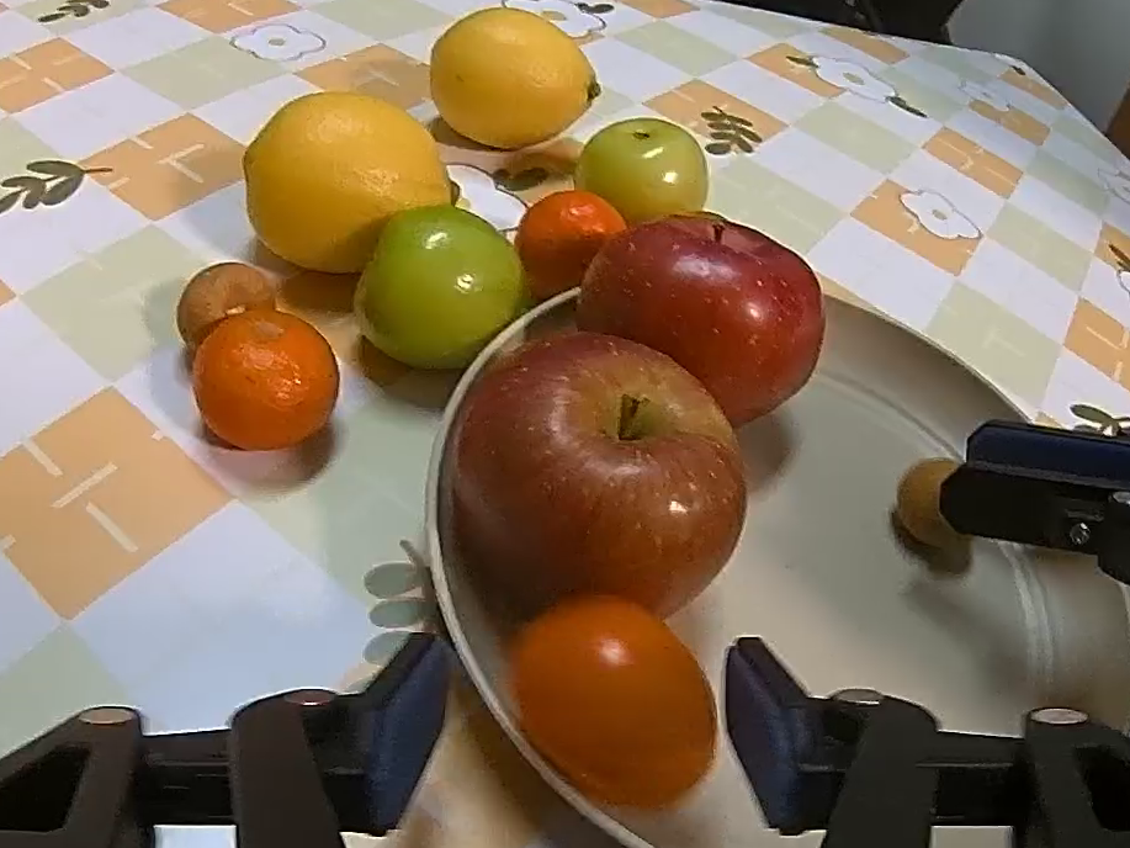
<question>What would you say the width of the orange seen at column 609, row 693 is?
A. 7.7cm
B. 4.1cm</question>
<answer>B. 4.1cm</answer>
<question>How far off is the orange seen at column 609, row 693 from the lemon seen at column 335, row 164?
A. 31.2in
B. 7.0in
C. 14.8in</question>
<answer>B. 7.0in</answer>
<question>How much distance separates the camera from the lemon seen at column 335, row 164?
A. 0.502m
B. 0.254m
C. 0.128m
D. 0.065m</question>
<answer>B. 0.254m</answer>
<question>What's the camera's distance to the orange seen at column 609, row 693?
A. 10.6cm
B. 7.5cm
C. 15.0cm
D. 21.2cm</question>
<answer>C. 15.0cm</answer>
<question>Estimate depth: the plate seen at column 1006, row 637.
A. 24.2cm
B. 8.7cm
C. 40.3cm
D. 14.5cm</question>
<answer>A. 24.2cm</answer>
